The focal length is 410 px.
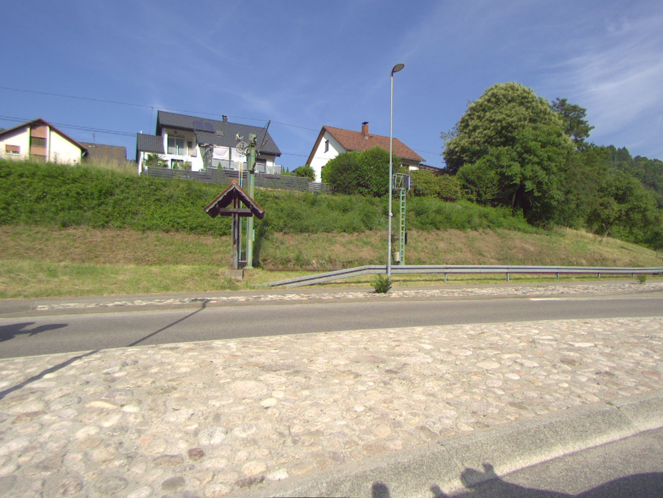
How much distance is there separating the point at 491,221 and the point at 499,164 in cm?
1396

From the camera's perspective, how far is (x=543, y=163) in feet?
142

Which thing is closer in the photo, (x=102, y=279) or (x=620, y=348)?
(x=620, y=348)

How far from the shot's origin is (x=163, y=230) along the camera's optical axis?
85.5 feet

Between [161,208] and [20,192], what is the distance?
815 cm

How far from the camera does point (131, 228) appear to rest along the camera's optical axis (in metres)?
25.3

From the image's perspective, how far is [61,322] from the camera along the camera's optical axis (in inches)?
267

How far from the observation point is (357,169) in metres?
37.9

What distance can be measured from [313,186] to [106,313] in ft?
90.1

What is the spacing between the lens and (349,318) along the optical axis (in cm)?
807

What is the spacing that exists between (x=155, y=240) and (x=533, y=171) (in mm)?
36853

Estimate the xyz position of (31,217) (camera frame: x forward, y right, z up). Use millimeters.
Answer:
(23146, -17620, 1795)

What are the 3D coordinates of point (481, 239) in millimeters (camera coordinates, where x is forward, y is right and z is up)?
(36822, 13269, 792)

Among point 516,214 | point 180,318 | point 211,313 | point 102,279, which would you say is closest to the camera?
point 180,318

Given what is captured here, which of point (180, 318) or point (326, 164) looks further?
point (326, 164)

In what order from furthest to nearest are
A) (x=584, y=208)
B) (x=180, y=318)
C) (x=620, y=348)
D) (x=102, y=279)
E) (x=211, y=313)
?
(x=584, y=208) > (x=102, y=279) > (x=211, y=313) > (x=180, y=318) > (x=620, y=348)

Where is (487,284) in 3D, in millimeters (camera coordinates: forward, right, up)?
(15791, 5900, -1293)

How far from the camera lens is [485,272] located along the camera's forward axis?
2090cm

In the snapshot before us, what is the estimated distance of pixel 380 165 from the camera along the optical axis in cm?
3819

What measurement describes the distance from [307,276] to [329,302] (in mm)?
4451

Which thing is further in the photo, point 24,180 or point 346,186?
point 346,186

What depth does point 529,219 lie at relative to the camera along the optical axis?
1928 inches

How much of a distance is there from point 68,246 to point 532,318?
77.0ft
